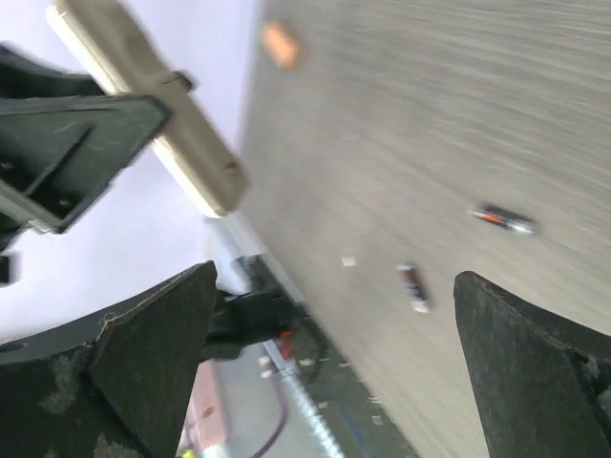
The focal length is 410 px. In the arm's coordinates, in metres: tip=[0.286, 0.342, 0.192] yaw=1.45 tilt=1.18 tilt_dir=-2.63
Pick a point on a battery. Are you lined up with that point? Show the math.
Battery: at (408, 269)
Spot straight below the gripper: (569, 253)
Offset right in the picture ≈ -0.134 m
Offset up in the picture ≈ -0.024 m
Picture right, in the arm's axes = (cos(yaw), sin(yaw)) = (cos(1.45), sin(1.45)) = (0.121, 0.993)
Picture up, in the arm's axes = (-sin(yaw), cos(yaw)) = (-0.993, 0.121)
Move = offset right * picture right + offset up * picture up = -0.134 * (0.121, 0.993) + (-0.024) * (-0.993, 0.121) = (0.008, -0.136) m
Target = tip + move = (0.286, 0.342) + (0.008, -0.136) = (0.294, 0.206) m
Length of the move = sqrt(0.008^2 + (-0.136)^2) = 0.136 m
Lined up (within 0.02 m)? 0.136 >= 0.02, so no
